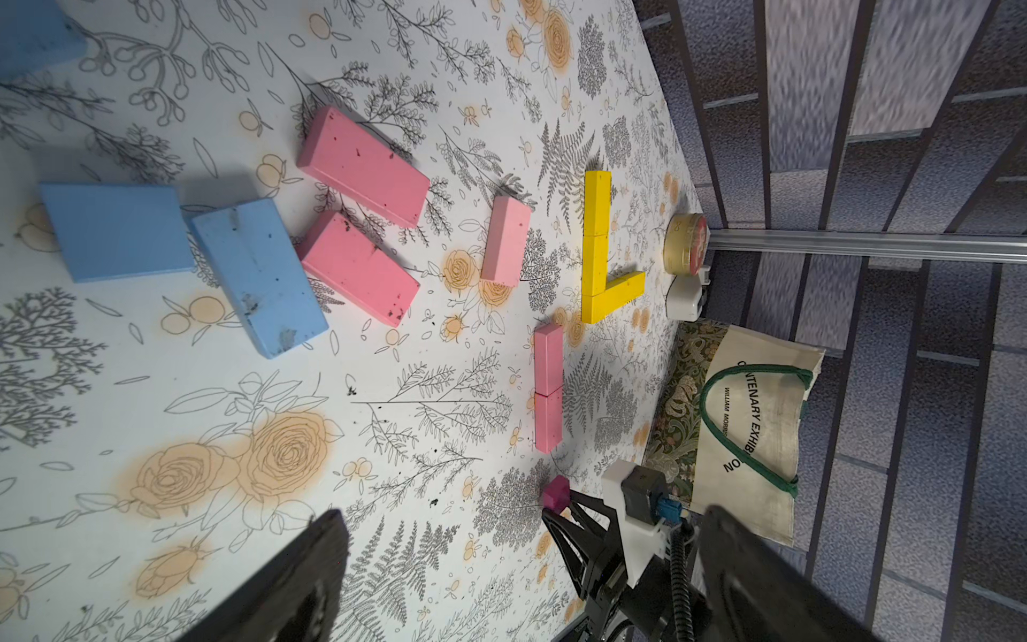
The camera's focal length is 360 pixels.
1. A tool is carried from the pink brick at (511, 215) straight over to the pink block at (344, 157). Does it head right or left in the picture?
Left
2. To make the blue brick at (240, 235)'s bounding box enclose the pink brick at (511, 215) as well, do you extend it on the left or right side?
Right
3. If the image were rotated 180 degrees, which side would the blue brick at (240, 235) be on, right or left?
Right
